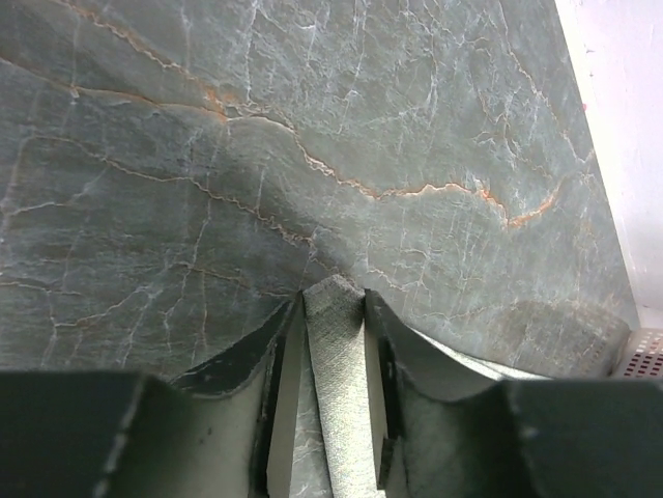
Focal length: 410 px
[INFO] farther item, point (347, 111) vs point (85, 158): Point (347, 111)
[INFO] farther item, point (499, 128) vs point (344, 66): Point (499, 128)
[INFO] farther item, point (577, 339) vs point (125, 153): Point (577, 339)
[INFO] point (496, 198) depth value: 23.7 cm
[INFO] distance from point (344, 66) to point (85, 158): 8.8 cm
